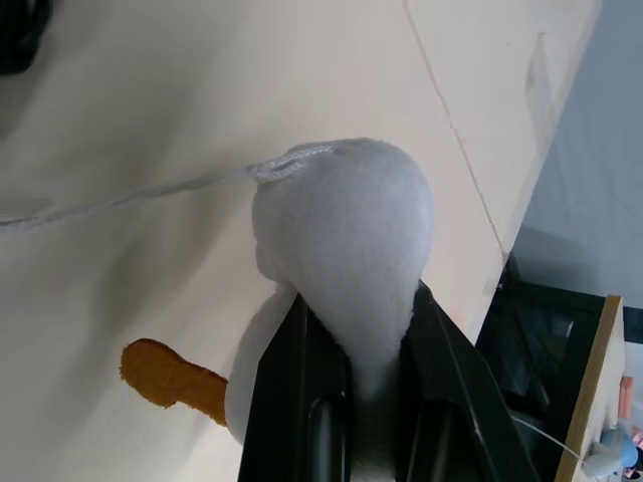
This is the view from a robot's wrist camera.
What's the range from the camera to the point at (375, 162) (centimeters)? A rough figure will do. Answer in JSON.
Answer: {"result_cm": 7}
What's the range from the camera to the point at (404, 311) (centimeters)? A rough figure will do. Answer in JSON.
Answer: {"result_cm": 6}
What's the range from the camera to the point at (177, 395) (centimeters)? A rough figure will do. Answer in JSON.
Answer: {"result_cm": 9}
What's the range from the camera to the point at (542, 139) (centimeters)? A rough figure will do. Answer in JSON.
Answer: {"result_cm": 35}
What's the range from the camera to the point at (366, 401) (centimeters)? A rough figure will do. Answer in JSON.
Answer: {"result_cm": 6}
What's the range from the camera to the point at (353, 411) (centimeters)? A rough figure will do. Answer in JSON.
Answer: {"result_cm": 6}
